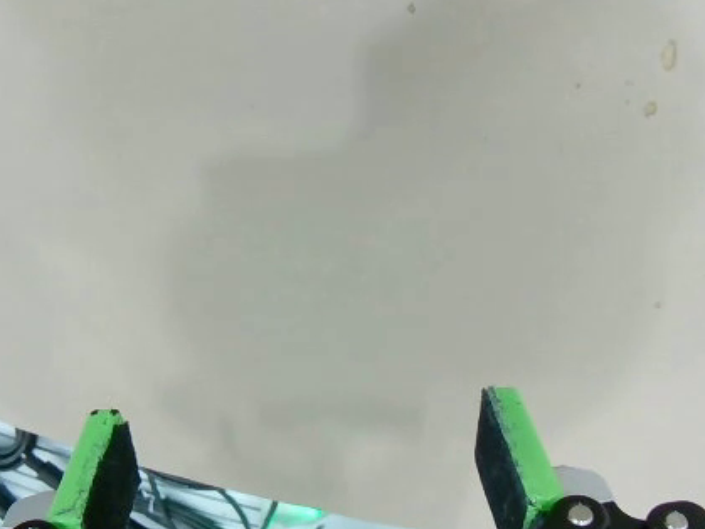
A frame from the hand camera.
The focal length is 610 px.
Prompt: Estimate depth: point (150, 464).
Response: 34.1 cm

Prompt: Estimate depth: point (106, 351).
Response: 29.9 cm

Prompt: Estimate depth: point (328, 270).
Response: 26.1 cm

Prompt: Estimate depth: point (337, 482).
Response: 32.7 cm

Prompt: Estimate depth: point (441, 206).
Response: 24.2 cm

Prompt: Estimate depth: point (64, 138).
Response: 24.2 cm

